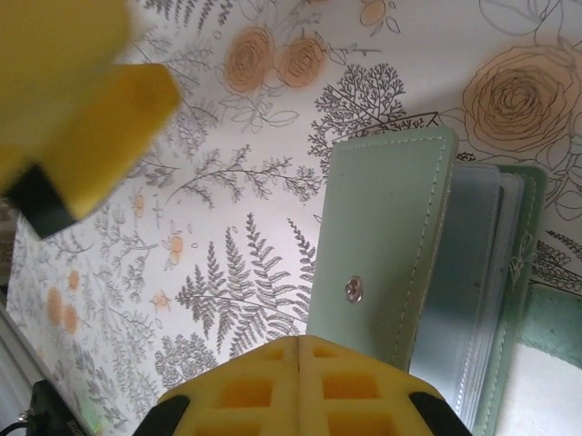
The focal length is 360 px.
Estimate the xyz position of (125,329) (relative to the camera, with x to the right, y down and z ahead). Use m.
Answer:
(-0.136, 0.090, 0.284)

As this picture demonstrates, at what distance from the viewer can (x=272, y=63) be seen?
7.87 inches

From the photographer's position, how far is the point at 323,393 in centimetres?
6.6

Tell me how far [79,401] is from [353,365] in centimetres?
36.2

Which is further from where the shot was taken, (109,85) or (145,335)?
(145,335)

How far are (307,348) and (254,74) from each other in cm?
17.3

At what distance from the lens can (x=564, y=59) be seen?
12.1cm

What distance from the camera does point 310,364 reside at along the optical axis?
0.074m

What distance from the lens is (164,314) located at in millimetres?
253

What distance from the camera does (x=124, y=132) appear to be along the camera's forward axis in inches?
4.89

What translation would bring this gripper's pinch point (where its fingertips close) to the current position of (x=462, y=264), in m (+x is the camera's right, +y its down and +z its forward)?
(0.061, -0.018, 0.036)

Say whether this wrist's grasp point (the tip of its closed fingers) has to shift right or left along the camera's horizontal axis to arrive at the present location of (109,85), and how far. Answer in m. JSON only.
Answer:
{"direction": "left", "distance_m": 0.064}

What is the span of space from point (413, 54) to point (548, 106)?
5.7 cm

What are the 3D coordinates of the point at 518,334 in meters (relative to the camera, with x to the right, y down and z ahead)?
(0.080, 0.042, 0.125)

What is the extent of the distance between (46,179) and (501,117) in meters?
0.164

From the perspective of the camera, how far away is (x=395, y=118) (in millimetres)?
156

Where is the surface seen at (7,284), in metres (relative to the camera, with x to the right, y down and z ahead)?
(-0.384, 0.090, 0.471)

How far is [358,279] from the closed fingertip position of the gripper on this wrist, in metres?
0.041

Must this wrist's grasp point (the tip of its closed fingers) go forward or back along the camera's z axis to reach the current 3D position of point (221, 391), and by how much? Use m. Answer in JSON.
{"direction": "back", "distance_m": 0.026}

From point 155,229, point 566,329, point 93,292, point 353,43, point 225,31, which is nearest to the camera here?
point 566,329

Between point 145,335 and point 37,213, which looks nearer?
point 37,213

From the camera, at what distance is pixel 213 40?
231mm

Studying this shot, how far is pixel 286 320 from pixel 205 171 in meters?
0.109

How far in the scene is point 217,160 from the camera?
224 millimetres

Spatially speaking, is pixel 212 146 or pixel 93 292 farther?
pixel 93 292

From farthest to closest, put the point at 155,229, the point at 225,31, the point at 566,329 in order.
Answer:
the point at 155,229 > the point at 225,31 > the point at 566,329

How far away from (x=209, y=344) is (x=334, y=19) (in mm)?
200
